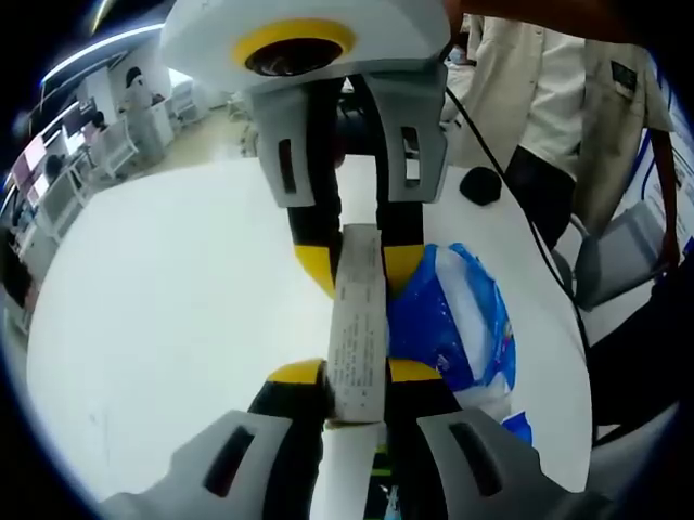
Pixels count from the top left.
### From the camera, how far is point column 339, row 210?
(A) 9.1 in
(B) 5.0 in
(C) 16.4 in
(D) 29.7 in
B

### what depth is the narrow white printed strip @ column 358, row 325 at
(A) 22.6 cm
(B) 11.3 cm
B

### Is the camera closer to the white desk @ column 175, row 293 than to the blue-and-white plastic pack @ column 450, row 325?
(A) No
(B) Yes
A

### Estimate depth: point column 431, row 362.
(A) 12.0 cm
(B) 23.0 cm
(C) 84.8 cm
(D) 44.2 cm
A

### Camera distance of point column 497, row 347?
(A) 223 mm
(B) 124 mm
B

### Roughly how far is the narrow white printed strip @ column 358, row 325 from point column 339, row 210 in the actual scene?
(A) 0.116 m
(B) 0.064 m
B

